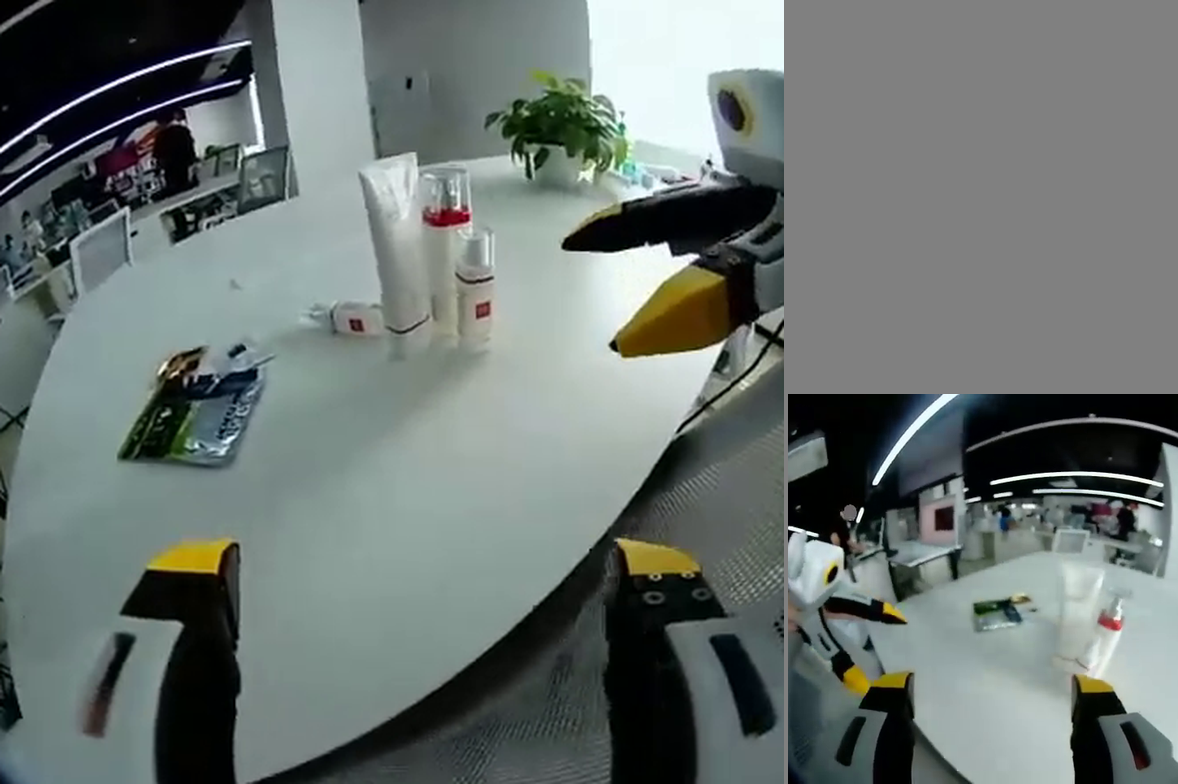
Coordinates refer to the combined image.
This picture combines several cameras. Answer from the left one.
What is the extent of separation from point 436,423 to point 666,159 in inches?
93.43

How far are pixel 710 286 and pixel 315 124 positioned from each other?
3.114 metres

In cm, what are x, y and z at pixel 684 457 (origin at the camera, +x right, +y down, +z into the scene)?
(22.6, 5.4, 22.3)

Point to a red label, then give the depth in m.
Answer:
(354, 324), 0.390 m

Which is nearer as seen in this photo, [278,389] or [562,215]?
[278,389]

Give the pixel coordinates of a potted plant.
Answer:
(562,128)

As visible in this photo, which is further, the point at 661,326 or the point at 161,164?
the point at 161,164

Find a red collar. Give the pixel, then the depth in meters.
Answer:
(446, 216), 0.297 meters

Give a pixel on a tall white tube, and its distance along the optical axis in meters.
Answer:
[394, 246], 0.281 meters

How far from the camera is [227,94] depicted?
3132mm

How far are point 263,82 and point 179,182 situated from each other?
127.8 cm

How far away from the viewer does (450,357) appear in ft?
1.156

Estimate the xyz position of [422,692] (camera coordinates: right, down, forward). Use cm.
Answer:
(1.1, 16.2, 15.2)

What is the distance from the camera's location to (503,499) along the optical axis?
23.5cm

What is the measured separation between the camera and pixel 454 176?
0.281 metres

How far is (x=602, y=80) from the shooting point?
1437 mm

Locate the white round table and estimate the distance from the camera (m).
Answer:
(385, 485), 0.257 m

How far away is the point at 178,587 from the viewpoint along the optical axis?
76mm

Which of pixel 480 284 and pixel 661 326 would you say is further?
pixel 480 284

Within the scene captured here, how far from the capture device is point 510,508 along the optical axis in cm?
23.0

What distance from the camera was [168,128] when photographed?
8.507 feet

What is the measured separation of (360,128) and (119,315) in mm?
2835
